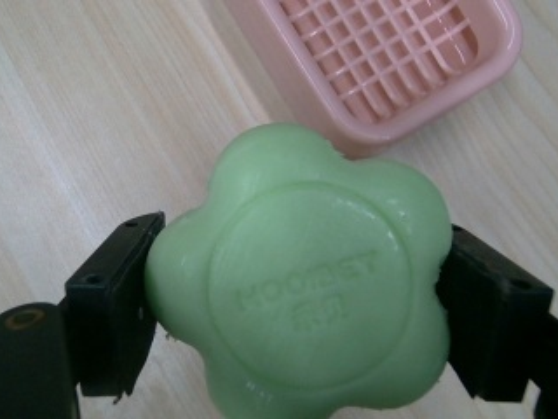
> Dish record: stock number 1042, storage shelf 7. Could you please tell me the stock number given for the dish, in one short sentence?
The dish's stock number is 1042.
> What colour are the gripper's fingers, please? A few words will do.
They are black.
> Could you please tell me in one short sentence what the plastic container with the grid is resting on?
The container is resting on a light surface with a wood-grain look.
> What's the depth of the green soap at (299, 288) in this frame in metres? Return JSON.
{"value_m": 0.069}
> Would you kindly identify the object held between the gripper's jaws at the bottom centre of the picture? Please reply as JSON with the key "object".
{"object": "flower-shaped bar of soap"}
